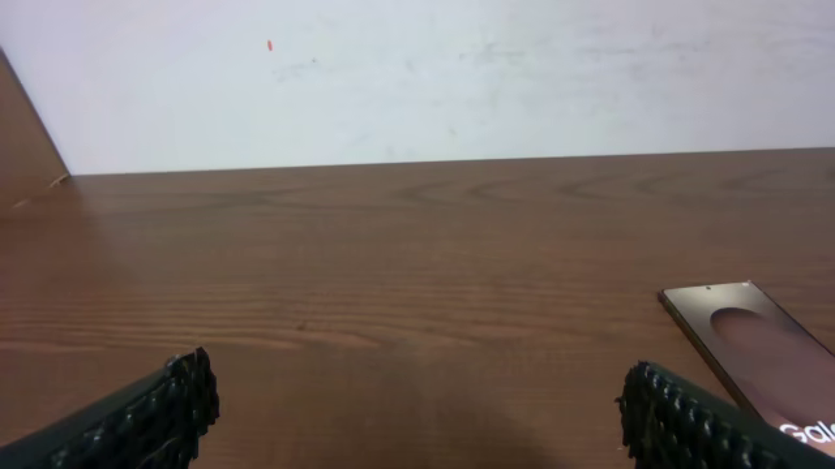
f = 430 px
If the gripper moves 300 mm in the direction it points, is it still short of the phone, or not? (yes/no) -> no
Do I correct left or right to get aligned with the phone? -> Right!
